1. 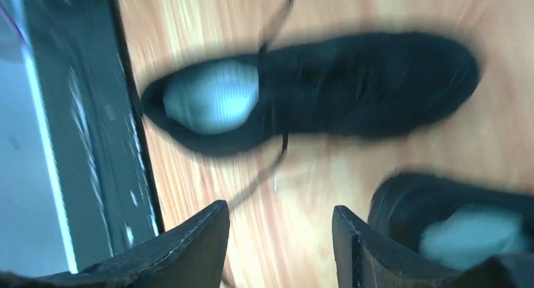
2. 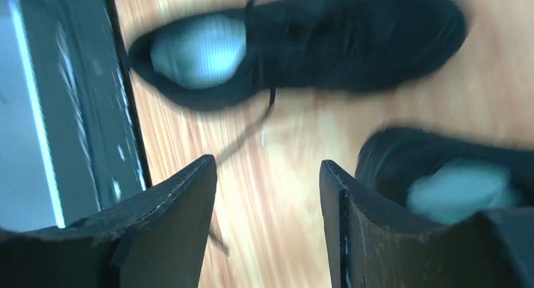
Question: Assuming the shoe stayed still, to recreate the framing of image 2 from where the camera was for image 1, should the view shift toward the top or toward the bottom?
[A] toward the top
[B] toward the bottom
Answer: [B] toward the bottom

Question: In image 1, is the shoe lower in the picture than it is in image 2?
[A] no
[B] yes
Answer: [B] yes

